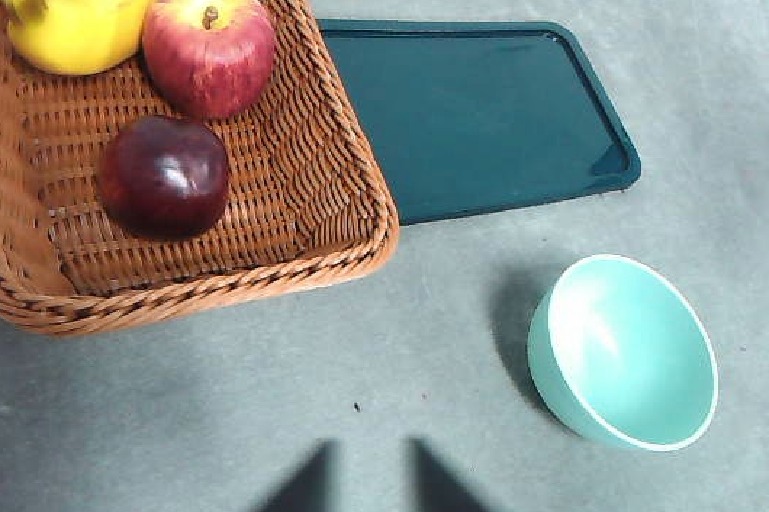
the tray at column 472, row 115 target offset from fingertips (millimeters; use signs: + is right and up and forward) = (+72, +27, +403)
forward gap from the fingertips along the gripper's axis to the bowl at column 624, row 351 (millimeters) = 310
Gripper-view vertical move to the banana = up
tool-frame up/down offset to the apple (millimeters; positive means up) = +76
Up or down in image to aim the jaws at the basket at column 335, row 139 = up
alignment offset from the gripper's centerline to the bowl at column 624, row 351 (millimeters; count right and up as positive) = (+172, -123)
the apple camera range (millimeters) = 336
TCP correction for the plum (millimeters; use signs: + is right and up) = (-98, +17)
